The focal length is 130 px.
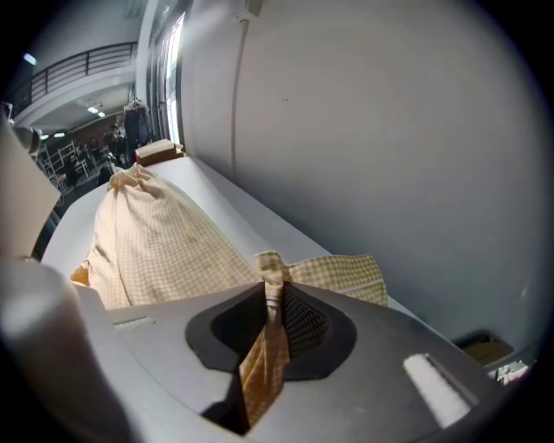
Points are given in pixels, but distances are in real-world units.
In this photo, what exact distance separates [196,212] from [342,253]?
0.325 meters

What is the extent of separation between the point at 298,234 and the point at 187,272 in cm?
17.7

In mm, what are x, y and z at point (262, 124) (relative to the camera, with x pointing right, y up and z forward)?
(-31, 219, 263)

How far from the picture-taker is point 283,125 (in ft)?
0.777

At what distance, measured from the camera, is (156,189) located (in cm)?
23.5

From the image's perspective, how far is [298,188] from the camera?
285 millimetres

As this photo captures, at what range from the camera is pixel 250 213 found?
0.819 ft

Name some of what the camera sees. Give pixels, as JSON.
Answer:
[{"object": "grey wall", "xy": [389, 130]}]

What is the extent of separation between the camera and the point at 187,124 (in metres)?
0.434

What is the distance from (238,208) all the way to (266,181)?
12.3 cm

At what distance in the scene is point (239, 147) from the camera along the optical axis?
1.118 ft

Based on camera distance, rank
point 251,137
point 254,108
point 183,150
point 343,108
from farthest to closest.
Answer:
point 183,150
point 251,137
point 254,108
point 343,108

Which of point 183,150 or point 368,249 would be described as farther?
point 183,150

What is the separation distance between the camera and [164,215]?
19.6cm

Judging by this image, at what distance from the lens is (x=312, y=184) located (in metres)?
0.260

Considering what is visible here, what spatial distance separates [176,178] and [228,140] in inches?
7.72

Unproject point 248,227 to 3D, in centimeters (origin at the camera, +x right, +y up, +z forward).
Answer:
(-4.8, -1.6, 21.9)

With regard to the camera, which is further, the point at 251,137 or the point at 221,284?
the point at 251,137
